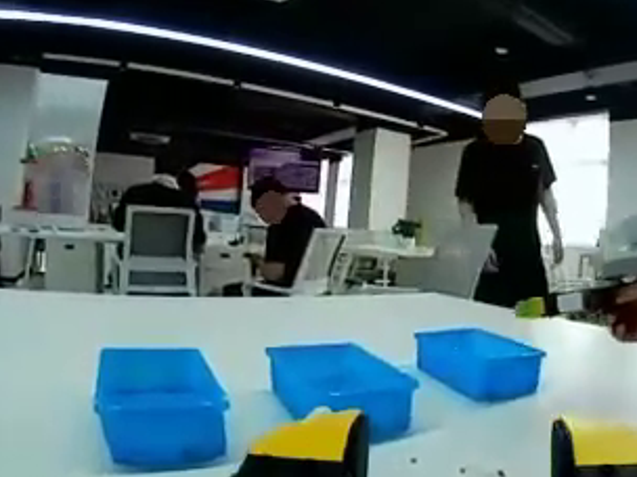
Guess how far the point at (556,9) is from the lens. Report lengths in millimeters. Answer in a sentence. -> The point at (556,9) lies at roughly 2541 mm from the camera.
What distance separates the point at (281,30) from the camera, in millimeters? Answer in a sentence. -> From the viewpoint of this photo, the point at (281,30) is 3495 mm away.
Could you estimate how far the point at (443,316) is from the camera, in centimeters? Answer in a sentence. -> The distance from the camera to the point at (443,316) is 104.3 cm.
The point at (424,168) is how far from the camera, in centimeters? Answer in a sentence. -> Along the camera's viewing axis, the point at (424,168) is 547.3 cm out.
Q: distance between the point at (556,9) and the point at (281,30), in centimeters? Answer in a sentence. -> A string stretched from the point at (556,9) to the point at (281,30) would measure 223.4 cm.
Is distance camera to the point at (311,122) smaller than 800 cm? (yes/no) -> yes
